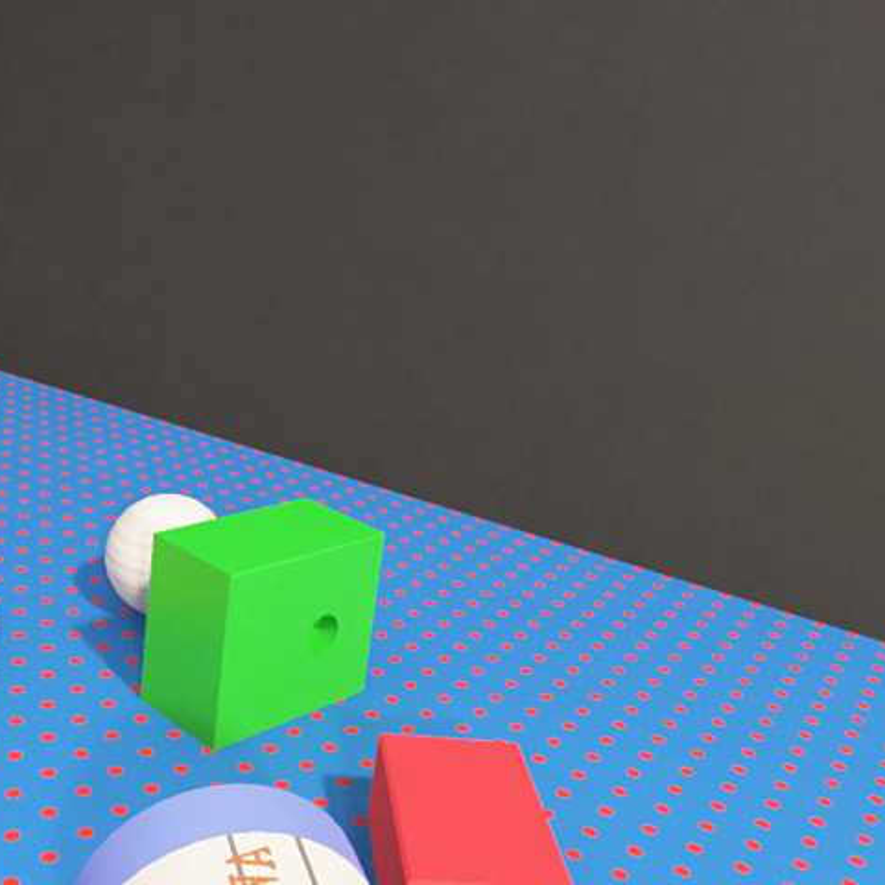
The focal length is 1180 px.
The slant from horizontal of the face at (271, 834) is 9 deg.
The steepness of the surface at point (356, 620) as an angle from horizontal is 90 deg.
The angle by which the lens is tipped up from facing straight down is 74 deg.
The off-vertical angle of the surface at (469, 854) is 90 deg.
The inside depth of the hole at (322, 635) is 7 millimetres.
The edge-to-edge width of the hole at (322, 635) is 13 millimetres.
